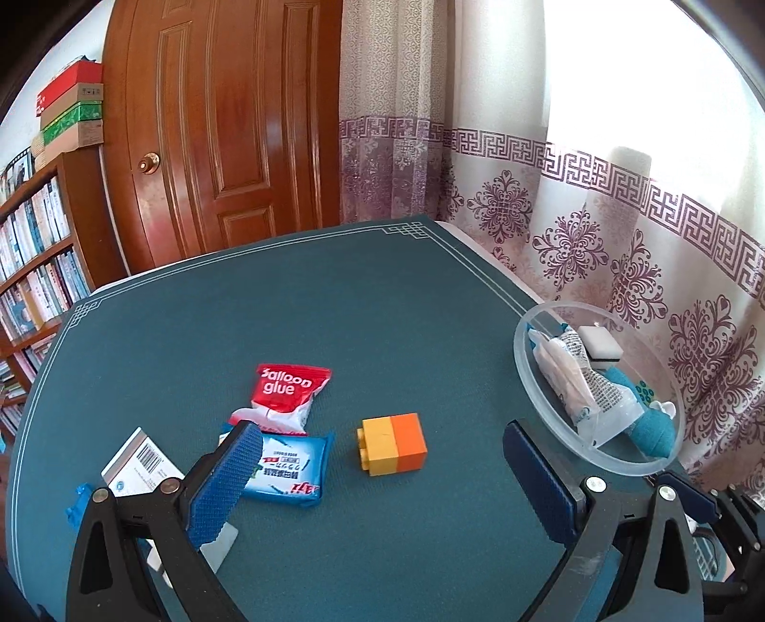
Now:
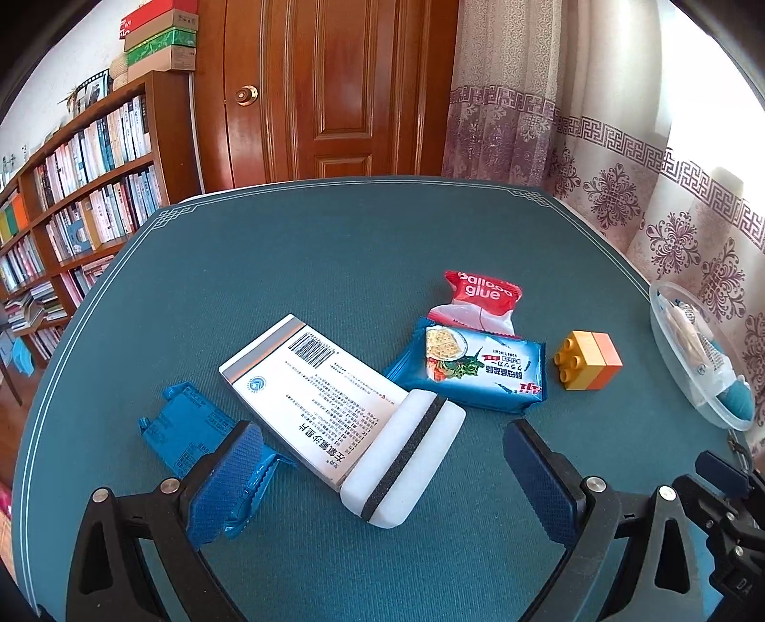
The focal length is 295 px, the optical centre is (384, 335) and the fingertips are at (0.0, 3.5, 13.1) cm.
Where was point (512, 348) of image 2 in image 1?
[294, 447]
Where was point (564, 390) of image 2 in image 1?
[368, 476]
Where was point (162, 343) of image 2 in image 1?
[75, 447]
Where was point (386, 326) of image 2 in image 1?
[216, 424]
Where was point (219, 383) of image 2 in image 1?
[103, 483]
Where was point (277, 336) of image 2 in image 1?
[130, 448]
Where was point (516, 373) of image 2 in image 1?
[292, 474]
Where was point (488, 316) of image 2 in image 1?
[275, 416]
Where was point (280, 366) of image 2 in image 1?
[132, 471]
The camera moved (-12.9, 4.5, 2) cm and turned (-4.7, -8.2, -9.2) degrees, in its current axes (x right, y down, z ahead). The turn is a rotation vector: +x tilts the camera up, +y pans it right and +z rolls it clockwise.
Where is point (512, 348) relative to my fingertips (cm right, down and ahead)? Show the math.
Same point in image 1: (294, 447)
Lens distortion: too large to triangulate
Depth ≈ 18.1 cm
Right of the camera ≈ 8.4 cm
Down from the camera ≈ 0.8 cm
Offset = (right, down, depth) - fingertips = (8.4, 0.8, 18.1) - (0.0, 3.5, 13.1) = (8.4, -2.7, 5.0) cm
Between the fingers? no
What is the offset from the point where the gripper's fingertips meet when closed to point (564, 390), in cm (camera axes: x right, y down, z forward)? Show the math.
Same point in image 1: (368, 476)
Lens distortion: too large to triangulate
Depth ≈ 18.4 cm
Right of the camera ≈ 13.2 cm
Down from the camera ≈ 4.0 cm
Offset = (right, down, depth) - fingertips = (13.2, 4.0, 18.4) - (0.0, 3.5, 13.1) = (13.2, 0.5, 5.3) cm
Between the fingers? no
